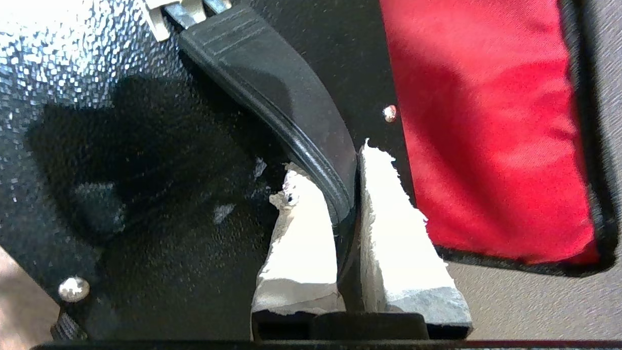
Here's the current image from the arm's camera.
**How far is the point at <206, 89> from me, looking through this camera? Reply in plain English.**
Seen from the camera, the point at <206, 89> lies at a depth of 0.105 m.

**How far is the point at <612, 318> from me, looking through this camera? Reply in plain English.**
Seen from the camera, the point at <612, 318> lies at a depth of 0.204 m.

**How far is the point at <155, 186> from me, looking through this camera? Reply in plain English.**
Seen from the camera, the point at <155, 186> lies at a depth of 0.105 m.

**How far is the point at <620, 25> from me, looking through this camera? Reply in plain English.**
Seen from the camera, the point at <620, 25> lies at a depth of 0.142 m.

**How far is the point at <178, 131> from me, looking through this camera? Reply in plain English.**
Seen from the camera, the point at <178, 131> lies at a depth of 0.104 m.

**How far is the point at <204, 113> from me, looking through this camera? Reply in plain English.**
Seen from the camera, the point at <204, 113> lies at a depth of 0.107 m.

